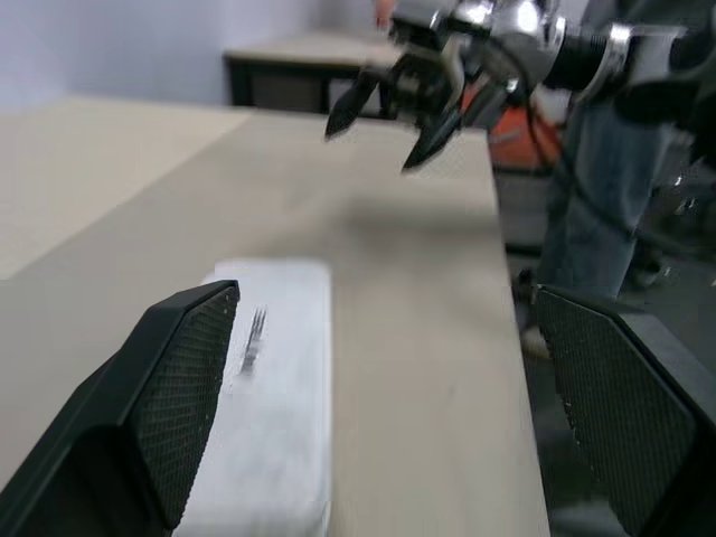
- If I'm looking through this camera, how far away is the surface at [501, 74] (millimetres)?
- 360 millimeters
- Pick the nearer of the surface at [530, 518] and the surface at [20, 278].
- The surface at [530, 518]
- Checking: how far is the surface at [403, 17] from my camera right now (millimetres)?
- 311 millimeters
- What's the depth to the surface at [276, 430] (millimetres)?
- 209 millimeters
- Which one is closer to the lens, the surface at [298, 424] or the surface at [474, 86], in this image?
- The surface at [298, 424]
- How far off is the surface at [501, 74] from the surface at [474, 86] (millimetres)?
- 23 millimeters
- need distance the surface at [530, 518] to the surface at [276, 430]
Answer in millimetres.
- 119 millimeters
